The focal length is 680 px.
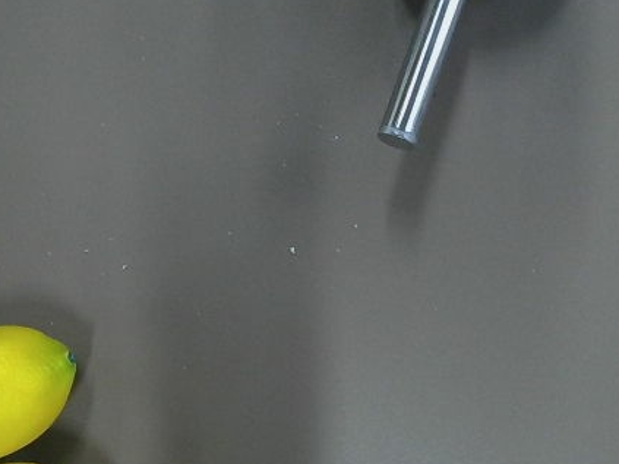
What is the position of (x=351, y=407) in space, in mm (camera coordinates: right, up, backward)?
(23, -95, -364)

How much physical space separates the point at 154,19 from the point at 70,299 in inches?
6.59

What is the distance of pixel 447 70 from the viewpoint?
36.6 centimetres

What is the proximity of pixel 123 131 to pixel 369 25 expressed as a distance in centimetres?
15.1

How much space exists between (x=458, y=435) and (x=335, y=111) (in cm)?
18.6

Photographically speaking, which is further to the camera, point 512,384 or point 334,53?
point 334,53

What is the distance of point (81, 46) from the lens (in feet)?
1.301

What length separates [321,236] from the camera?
371 mm

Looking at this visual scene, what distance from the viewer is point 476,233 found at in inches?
14.14

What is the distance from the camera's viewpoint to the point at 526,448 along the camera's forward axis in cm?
35.0

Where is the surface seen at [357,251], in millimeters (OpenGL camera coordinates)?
(26, -10, -368)

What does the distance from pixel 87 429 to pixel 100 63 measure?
210mm

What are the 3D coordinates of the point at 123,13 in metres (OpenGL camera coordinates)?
(-0.107, 0.126, -0.394)

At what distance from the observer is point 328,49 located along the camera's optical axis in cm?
37.6

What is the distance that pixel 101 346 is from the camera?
0.385 m

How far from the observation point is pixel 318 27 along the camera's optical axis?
37.7cm

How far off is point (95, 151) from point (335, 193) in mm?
141

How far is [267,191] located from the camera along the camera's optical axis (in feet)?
1.235

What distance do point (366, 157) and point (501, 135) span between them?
7.2cm

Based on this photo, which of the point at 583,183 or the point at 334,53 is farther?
the point at 334,53
